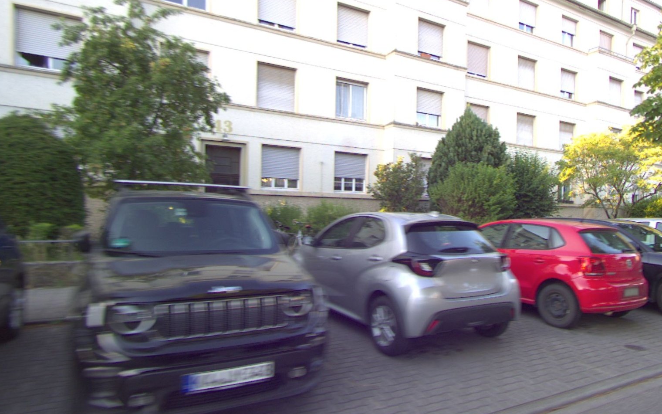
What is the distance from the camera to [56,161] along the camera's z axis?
915 centimetres

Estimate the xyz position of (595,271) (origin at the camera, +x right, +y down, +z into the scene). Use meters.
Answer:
(3.52, 0.83, 5.42)

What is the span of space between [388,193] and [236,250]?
47.0 feet

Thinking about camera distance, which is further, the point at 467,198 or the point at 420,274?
the point at 467,198

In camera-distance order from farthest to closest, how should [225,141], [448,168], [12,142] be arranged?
[225,141]
[448,168]
[12,142]

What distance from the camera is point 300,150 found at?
687 inches

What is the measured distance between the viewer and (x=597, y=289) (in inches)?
211

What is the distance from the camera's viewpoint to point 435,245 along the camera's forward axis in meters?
4.55

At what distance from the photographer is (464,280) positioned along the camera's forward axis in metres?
4.50

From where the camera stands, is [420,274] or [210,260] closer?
[210,260]

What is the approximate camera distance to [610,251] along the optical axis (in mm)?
5534

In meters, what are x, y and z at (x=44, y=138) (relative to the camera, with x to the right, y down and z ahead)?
(-5.71, -1.31, 9.19)

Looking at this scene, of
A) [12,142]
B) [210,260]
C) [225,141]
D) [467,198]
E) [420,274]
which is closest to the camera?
[210,260]

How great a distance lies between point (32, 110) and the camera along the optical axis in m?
11.3

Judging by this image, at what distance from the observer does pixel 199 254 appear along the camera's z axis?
3.56 m

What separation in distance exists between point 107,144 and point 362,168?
11.1m

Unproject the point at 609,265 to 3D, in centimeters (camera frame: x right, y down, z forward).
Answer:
(377, 76, 549)

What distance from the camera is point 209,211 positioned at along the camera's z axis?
14.7 ft

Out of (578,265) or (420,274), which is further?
(578,265)

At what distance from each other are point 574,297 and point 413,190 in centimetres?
1315

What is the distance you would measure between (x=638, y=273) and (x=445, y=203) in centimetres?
853

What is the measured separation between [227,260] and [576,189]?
27.0 metres

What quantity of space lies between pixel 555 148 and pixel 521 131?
280 centimetres
